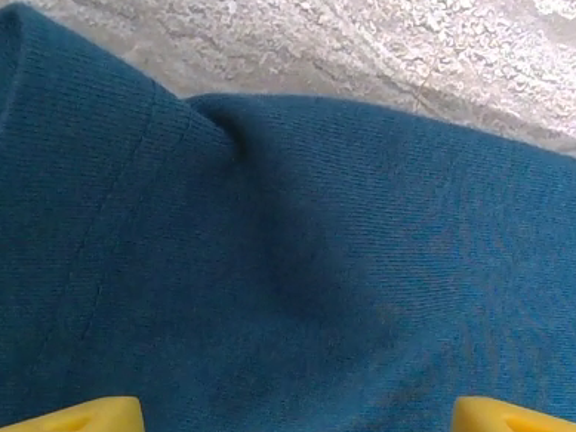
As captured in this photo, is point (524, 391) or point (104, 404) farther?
point (524, 391)

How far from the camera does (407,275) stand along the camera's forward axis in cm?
11.6

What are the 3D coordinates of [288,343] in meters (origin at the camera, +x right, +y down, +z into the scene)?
(0.000, 0.025, 0.113)

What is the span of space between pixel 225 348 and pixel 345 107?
2.00 inches

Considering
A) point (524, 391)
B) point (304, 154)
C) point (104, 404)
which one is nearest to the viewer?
point (104, 404)

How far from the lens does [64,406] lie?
9.8 cm

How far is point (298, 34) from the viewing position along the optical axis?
0.123 m

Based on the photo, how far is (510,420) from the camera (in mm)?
80

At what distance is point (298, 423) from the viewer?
11.0 cm

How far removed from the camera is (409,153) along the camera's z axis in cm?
11.6

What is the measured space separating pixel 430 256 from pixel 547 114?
0.058m

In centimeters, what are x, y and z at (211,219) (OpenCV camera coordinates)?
(-1.4, 0.1, 10.5)

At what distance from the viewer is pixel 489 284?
0.125 meters

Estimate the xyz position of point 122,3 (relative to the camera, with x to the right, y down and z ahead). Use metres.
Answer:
(-0.032, -0.041, 0.110)

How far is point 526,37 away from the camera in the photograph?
0.474ft

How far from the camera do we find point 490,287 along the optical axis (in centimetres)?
12.5

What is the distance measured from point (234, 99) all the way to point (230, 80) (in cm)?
1.6

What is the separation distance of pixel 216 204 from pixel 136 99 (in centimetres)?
2.6

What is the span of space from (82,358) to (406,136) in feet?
0.240

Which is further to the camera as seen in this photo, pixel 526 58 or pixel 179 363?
pixel 526 58

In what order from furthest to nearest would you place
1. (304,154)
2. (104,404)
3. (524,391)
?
1. (524,391)
2. (304,154)
3. (104,404)

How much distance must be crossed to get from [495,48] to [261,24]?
0.060 m
